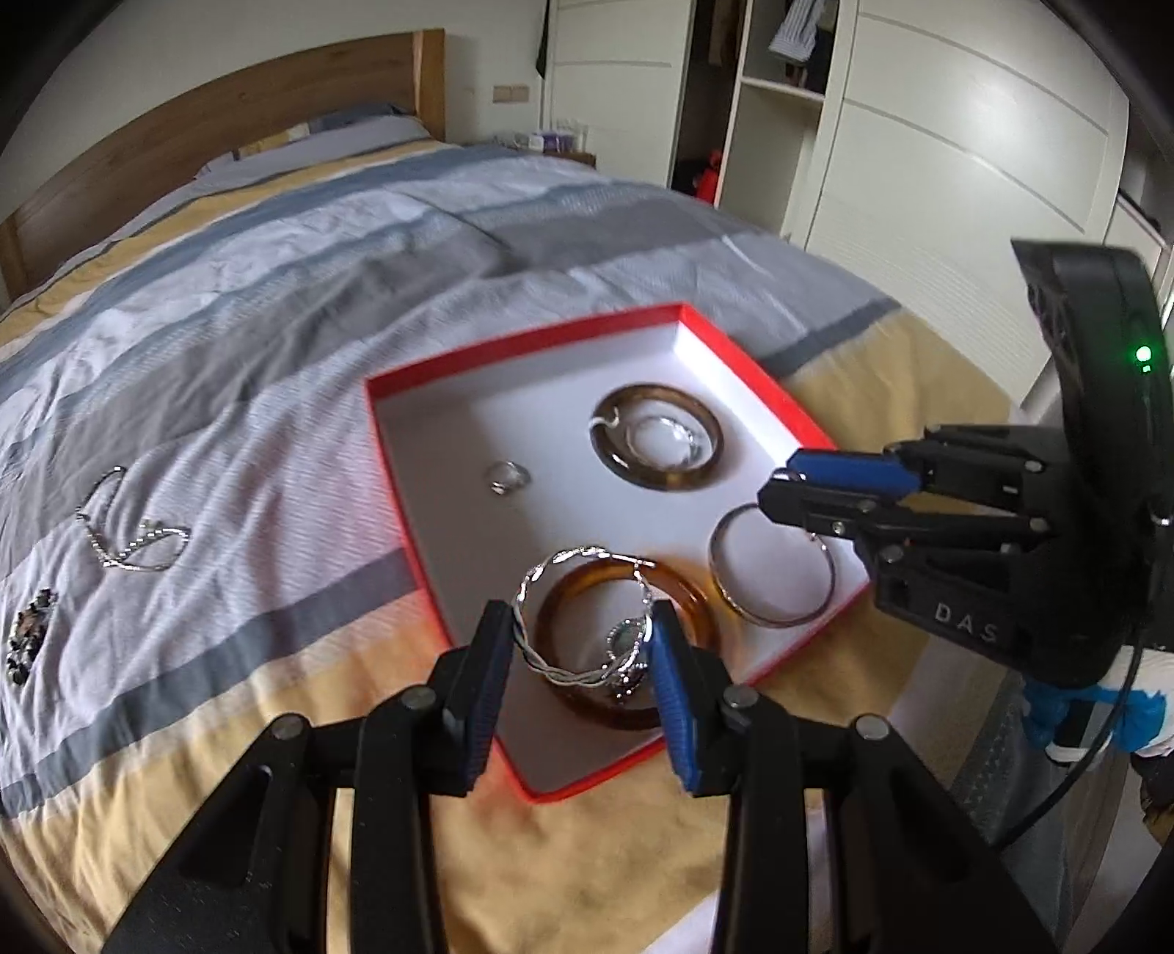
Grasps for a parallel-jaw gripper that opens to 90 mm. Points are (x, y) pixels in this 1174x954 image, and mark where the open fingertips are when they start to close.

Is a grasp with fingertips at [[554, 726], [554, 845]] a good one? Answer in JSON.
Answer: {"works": true}

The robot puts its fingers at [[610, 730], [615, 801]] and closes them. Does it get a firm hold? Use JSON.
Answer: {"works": true}

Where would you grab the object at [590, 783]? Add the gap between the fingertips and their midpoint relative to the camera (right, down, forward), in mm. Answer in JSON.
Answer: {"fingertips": [[577, 735], [584, 829]], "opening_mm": 35, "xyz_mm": [0, 100, 133]}

